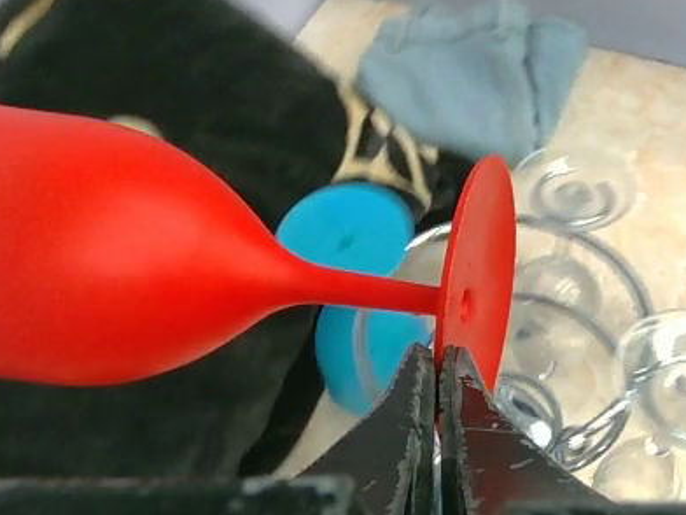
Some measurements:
**Question:** Of the spot at pixel 385,4 and the spot at pixel 679,356, which sits deeper in the scene?
**Answer:** the spot at pixel 385,4

**Question:** Could you estimate how far the spot at pixel 681,170 is from the camera? Answer in centimetres. Round it. Say it as you would aloud.
**Answer:** sixty-seven centimetres

**Question:** distance from the spot at pixel 385,4 to the spot at pixel 315,79? Answer in centimetres. Round it. Say it as you would aloud.
**Answer:** thirty-nine centimetres

**Question:** Depth reading at the spot at pixel 410,239? Answer in centimetres. Round it. Say it as you would aloud.
**Answer:** thirty-seven centimetres

**Question:** What's the camera depth reading for the spot at pixel 385,212? Answer in centimetres. Round it. Say it as you would aloud.
**Answer:** thirty-nine centimetres

**Question:** Say the depth of the spot at pixel 315,79. Answer in centimetres. Round it. Say it as you would aloud.
**Answer:** fifty-six centimetres

